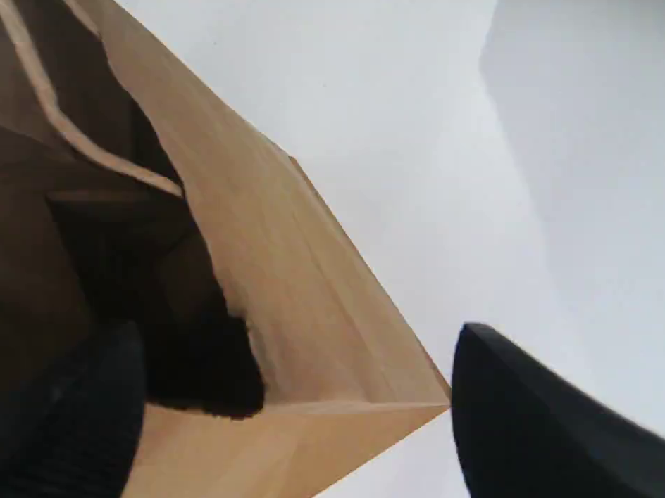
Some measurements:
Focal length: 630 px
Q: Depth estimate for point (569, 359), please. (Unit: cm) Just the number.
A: 38.9
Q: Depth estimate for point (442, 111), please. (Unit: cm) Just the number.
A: 45.9
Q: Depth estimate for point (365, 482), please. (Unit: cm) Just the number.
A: 39.8
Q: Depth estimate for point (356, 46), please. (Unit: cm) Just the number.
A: 49.4
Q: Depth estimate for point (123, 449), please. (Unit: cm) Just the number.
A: 10.6
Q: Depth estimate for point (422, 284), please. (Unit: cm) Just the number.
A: 42.6
